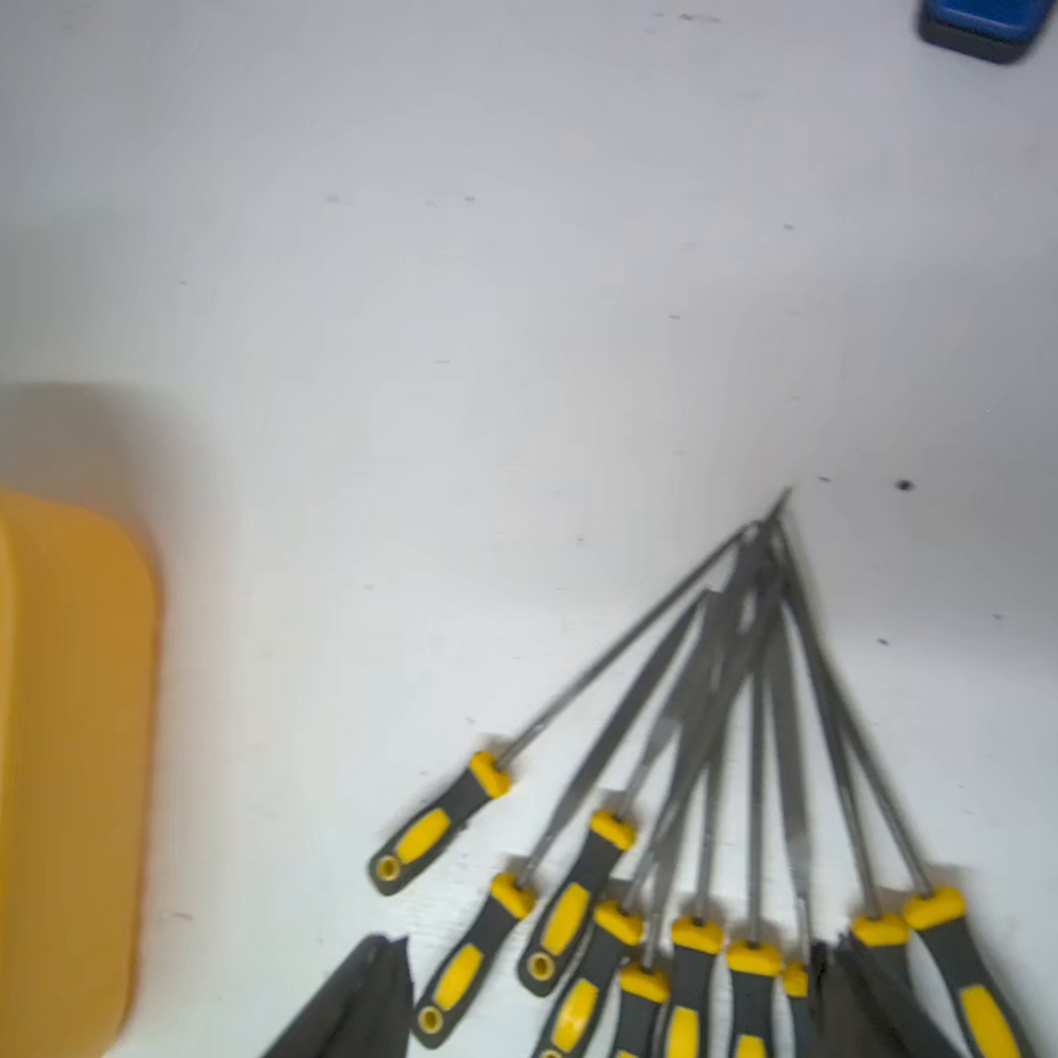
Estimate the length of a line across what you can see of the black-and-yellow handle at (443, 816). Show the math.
Real span ~ 6.0 cm
Edge pixels: (373, 883), (498, 766)
Apparent span = sqrt((498 - 373)**2 + (883 - 766)**2) = 171 px
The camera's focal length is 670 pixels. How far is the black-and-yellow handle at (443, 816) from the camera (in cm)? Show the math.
Depth = focal length * real span / apparent span = 670 * 6.0 / 171 = 23.5 cm
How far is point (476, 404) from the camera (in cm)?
25.0
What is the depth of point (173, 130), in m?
0.30
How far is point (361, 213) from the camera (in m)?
0.27
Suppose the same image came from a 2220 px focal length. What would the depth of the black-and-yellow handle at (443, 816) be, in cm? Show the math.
Depth = focal length * real span / apparent span = 2220 * 6.0 / 171 = 77.9 cm
